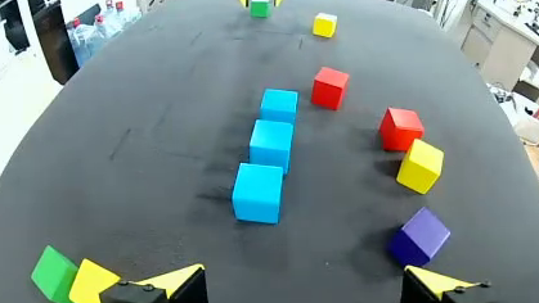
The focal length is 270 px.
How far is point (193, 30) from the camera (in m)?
0.381
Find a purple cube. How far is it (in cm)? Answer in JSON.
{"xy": [421, 239], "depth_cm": 16.4}
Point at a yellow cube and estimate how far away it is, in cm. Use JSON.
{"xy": [421, 168], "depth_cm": 20.7}
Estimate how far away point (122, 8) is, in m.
1.366
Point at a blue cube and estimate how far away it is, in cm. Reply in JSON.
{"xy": [257, 188], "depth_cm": 17.5}
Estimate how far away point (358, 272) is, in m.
0.176
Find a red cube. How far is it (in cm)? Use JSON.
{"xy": [400, 127], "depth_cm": 23.1}
